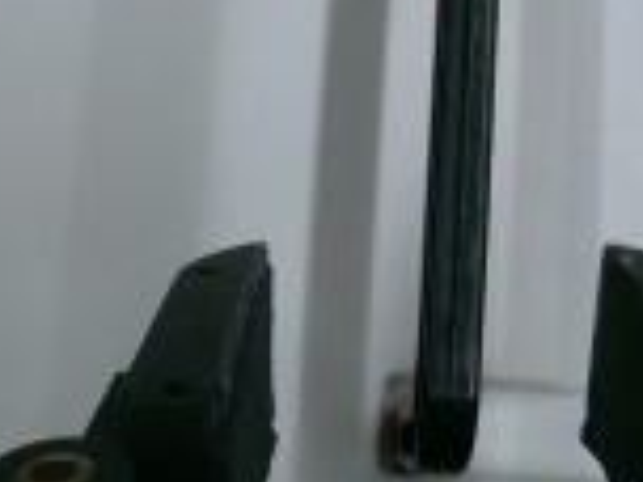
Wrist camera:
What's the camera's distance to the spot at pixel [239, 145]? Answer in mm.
155
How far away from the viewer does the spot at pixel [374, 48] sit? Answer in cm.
15.9
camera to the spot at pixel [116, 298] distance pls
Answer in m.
0.150
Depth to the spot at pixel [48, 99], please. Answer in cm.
15.7
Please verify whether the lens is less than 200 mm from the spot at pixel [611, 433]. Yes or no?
Yes
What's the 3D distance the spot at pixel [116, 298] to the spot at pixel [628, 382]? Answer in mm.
86
